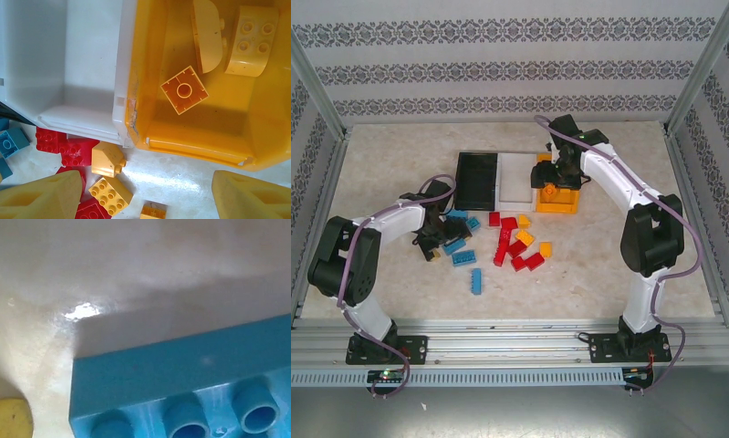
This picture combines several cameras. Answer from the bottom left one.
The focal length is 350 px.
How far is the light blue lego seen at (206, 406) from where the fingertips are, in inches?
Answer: 0.7
